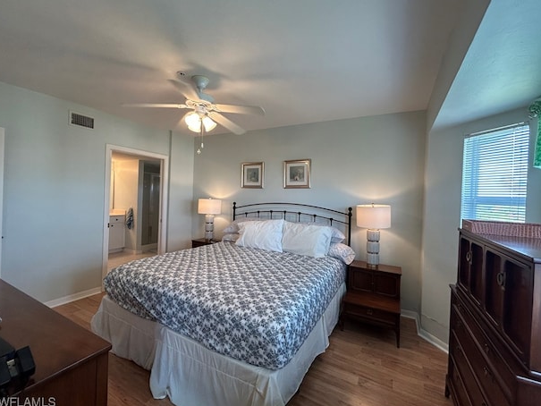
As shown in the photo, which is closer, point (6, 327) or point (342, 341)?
point (6, 327)

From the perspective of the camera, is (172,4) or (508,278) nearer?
(508,278)

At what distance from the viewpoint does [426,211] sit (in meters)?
2.63

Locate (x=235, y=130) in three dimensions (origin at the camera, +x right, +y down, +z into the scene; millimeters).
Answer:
(-385, -808, 2627)

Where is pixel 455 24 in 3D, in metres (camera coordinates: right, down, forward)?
(1.18, -1.13, 1.48)

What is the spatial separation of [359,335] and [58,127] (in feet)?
14.3

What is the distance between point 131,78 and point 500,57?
9.41ft

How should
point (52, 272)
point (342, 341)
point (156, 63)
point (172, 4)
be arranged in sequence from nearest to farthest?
point (172, 4) → point (156, 63) → point (342, 341) → point (52, 272)

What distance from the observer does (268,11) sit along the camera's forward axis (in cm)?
146

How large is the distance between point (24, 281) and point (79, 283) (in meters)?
0.58

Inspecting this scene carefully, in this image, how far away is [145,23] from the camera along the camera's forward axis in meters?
1.60

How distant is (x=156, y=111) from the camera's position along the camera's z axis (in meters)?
3.29

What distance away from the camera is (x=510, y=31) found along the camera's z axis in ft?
3.45

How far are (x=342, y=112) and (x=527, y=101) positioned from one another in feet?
5.70

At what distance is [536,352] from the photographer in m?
0.84

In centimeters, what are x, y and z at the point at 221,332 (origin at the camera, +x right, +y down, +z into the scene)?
(-32, 84, 155)

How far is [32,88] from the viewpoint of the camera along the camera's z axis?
8.91ft

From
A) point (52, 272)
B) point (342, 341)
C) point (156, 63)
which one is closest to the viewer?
point (156, 63)

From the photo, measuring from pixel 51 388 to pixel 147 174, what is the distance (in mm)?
5761

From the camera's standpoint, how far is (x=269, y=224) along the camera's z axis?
3311 millimetres

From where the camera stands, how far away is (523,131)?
189 centimetres

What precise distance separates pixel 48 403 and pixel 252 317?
3.03 feet

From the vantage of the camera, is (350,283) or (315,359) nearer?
(315,359)
